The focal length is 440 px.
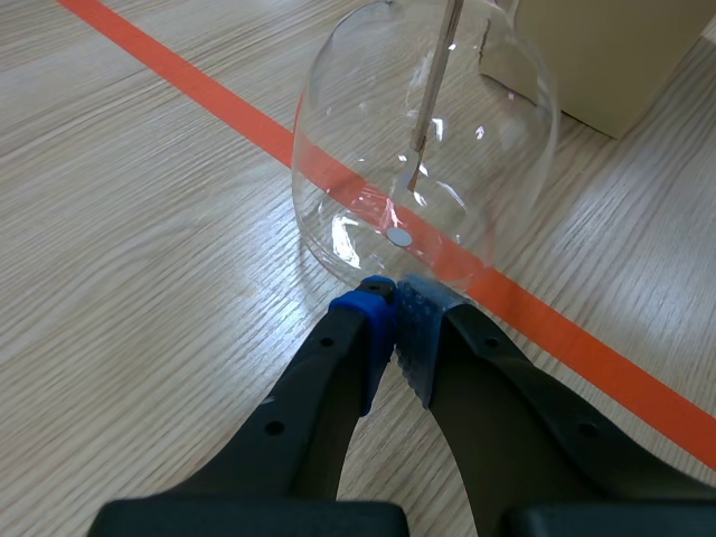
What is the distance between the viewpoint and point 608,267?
0.203m

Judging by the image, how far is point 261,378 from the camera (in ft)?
0.524

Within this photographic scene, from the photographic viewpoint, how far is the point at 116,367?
157mm

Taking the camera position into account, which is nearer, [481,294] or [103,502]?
[103,502]

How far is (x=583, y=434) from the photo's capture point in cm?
6.4

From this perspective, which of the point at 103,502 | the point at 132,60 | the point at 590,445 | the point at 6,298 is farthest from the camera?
the point at 132,60

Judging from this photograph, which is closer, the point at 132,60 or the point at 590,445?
the point at 590,445

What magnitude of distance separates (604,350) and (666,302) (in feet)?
0.146

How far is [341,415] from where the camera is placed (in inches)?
3.38

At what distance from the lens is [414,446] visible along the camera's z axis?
15.1cm

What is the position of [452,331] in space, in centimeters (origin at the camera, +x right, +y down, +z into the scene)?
(2.0, 1.2, 9.5)

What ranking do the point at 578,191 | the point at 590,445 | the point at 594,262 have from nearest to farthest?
1. the point at 590,445
2. the point at 594,262
3. the point at 578,191

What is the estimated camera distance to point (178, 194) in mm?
203

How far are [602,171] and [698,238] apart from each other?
58 millimetres

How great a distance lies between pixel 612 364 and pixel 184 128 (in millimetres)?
230

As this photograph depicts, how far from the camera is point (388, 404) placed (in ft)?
0.520

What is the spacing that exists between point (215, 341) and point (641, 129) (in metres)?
0.270

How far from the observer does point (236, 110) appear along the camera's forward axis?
0.238 m

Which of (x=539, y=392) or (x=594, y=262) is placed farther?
(x=594, y=262)

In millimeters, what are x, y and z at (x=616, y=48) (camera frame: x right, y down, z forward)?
(132, -119, 225)

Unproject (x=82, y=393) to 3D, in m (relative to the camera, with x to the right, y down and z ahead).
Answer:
(-0.097, 0.040, 0.151)

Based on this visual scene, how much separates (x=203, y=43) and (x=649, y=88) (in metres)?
0.257

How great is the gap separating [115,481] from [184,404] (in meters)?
0.030
